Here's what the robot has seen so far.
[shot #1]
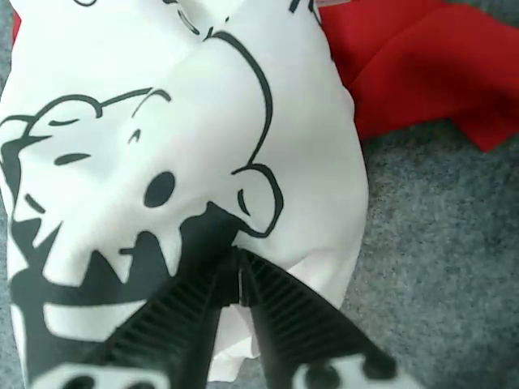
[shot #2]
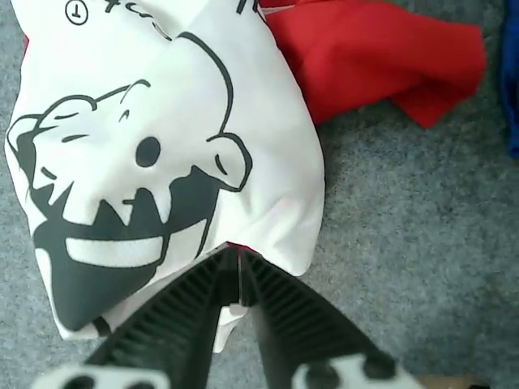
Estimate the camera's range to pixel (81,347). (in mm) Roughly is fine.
Roughly 258 millimetres from the viewpoint.
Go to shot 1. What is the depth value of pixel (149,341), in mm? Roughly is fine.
It's roughly 85 millimetres from the lens.
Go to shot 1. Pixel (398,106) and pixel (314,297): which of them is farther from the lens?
Pixel (398,106) is the more distant one.
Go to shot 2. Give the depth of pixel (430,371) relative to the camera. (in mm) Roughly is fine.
225 millimetres from the camera.
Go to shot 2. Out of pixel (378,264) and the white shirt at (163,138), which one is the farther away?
Pixel (378,264), I'd say.
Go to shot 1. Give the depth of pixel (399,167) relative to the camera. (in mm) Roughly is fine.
Roughly 181 millimetres.
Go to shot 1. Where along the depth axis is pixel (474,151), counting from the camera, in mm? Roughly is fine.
Depth: 176 millimetres.
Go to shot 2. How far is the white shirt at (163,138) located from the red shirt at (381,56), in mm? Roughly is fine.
Around 102 millimetres.
